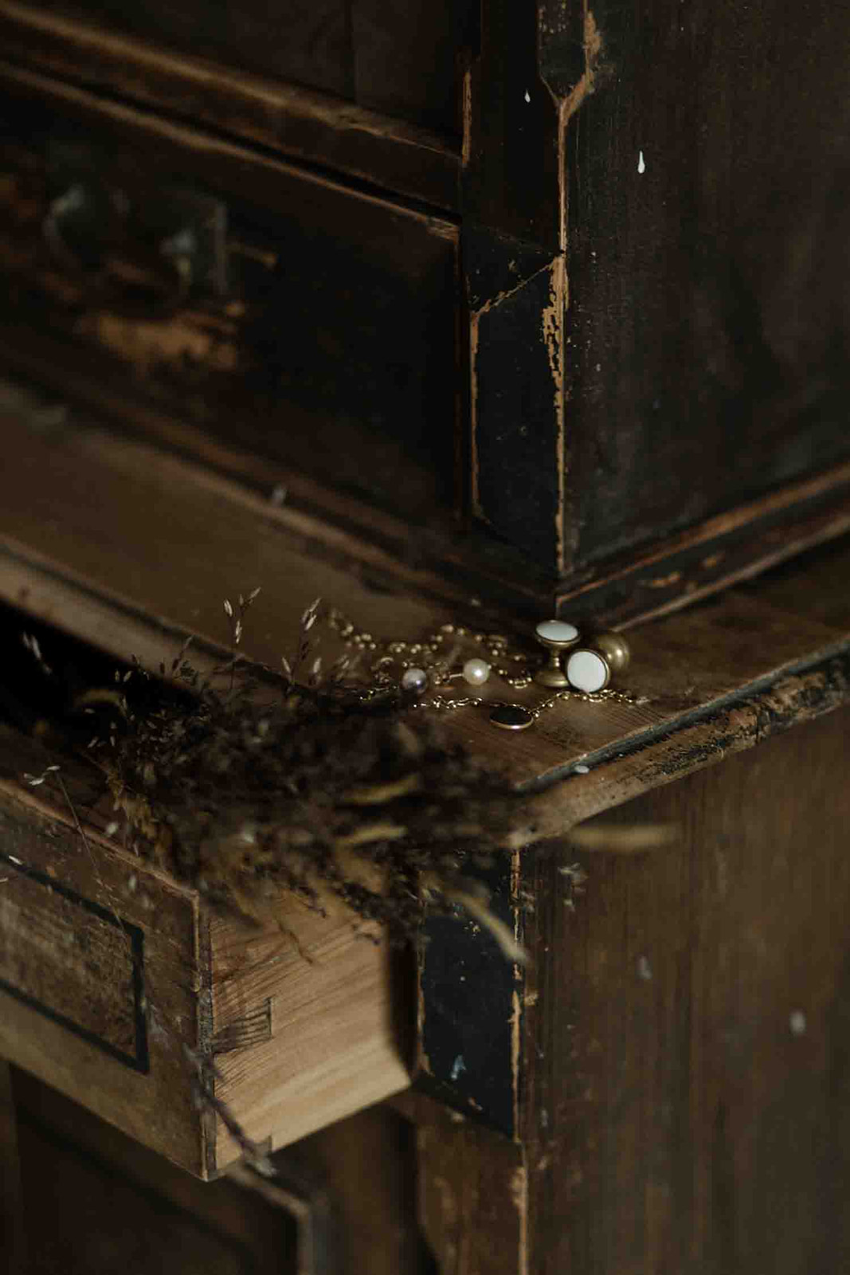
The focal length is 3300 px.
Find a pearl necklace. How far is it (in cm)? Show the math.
Position in the image: (472, 671)
Endpoints: (329, 625), (640, 701)
Size in the image = √((640 - 329)² + (701 - 625)²) = 320 px
Physical size ≈ 15.0 cm
Distance = focal length × physical size / size in the image = 3300 × 15.0 / 320 = 154.7 cm
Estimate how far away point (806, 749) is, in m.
1.632
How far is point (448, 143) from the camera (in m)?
1.535
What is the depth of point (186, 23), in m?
1.681
